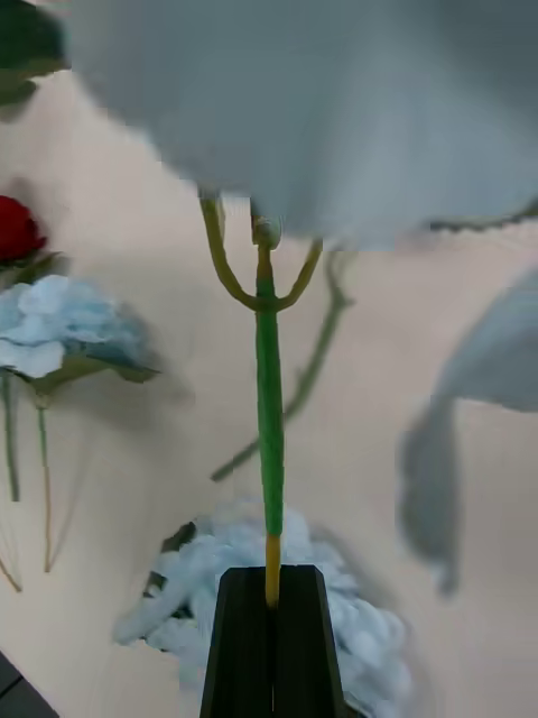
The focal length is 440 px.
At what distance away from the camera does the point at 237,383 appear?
13.05 inches

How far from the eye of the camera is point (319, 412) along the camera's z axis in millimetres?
298

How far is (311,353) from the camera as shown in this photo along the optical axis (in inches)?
11.93

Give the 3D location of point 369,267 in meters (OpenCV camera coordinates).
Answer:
(0.069, -0.060, 0.285)

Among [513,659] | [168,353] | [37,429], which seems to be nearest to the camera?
[513,659]

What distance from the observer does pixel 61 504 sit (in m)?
0.425

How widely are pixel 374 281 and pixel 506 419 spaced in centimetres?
11.2

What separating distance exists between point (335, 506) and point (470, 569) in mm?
85

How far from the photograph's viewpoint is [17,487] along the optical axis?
46.0 cm

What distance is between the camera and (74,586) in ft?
1.350

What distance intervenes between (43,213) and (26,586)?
38.5cm

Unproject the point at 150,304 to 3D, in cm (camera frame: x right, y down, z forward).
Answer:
(-9.6, -4.8, 37.7)

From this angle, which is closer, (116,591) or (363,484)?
(363,484)

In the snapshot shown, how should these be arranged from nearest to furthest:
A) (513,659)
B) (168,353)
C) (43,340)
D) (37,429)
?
(513,659) → (43,340) → (168,353) → (37,429)

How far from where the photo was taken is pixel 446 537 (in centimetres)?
25.7

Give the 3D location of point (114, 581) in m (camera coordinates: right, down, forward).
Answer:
(-0.131, 0.195, 0.386)

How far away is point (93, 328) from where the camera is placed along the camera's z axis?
0.323m

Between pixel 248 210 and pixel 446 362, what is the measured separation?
0.598 ft

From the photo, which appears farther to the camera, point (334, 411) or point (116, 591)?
point (116, 591)

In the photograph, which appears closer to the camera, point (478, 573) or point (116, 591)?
point (478, 573)

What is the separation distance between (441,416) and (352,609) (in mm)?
120

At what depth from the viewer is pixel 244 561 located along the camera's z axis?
24.9 centimetres

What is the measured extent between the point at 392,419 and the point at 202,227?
208mm
